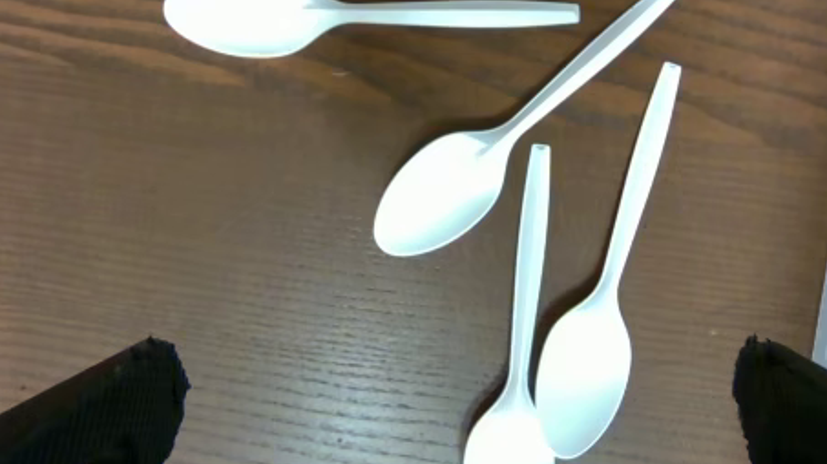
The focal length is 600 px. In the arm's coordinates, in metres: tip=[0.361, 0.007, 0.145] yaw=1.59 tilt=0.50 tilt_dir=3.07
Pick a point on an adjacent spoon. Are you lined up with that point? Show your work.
Adjacent spoon: at (585, 364)
Where the gripper would land: (432, 260)
Error right in the picture ~ 0.064 m
Error up in the picture ~ -0.042 m
Picture right, in the arm's axes = (cos(yaw), sin(yaw)) = (cos(1.59), sin(1.59)) = (-0.019, 1.000)
Picture up, in the arm's axes = (-sin(yaw), cos(yaw)) = (-1.000, -0.019)
Move = error right * picture right + error up * picture up = 0.064 * (-0.019, 1.000) + (-0.042) * (-1.000, -0.019) = (0.041, 0.065) m
New position = tip + move = (0.361, 0.007) + (0.041, 0.065) = (0.402, 0.072) m
Distance to move = sqrt(0.041**2 + 0.065**2) = 0.077 m
Lined up (within 0.02 m)? 0.077 >= 0.02, so no
